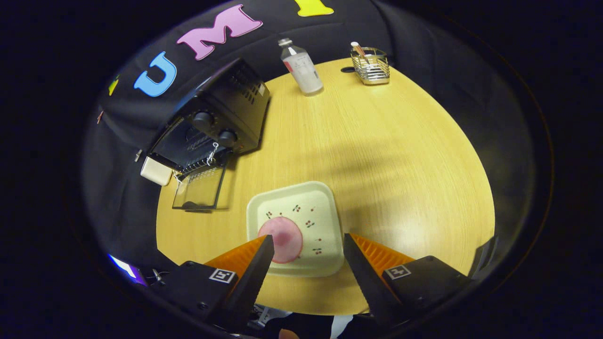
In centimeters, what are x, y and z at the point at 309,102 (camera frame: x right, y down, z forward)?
(0.8, -20.9, 34.3)

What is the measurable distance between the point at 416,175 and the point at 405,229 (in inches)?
3.66

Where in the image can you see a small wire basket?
(371, 67)

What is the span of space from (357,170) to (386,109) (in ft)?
0.555

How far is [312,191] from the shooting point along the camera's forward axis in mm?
242

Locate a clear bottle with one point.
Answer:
(301, 68)

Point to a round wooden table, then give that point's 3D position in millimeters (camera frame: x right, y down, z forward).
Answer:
(400, 155), at (151, -37, 211)

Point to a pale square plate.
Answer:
(320, 207)

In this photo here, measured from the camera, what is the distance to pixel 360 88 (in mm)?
305

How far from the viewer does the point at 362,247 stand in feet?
0.359

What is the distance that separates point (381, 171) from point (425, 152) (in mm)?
91

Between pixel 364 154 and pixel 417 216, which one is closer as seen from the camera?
pixel 417 216

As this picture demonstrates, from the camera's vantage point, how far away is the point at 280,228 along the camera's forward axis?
0.233m

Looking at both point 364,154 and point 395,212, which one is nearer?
point 395,212

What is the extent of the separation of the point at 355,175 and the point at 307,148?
0.109 metres

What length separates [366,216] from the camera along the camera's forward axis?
0.643 ft

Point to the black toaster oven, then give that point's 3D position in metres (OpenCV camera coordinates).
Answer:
(225, 106), at (-0.141, -0.141, 0.219)

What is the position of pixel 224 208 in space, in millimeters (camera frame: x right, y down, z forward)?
(-181, 84, 301)

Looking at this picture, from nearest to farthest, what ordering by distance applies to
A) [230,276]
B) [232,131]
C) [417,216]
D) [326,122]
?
[230,276], [417,216], [232,131], [326,122]

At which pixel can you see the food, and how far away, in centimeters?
[282, 238], 22.5 centimeters

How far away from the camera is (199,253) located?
0.279 metres

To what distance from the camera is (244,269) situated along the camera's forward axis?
0.080 m

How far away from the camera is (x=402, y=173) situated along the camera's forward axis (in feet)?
0.656
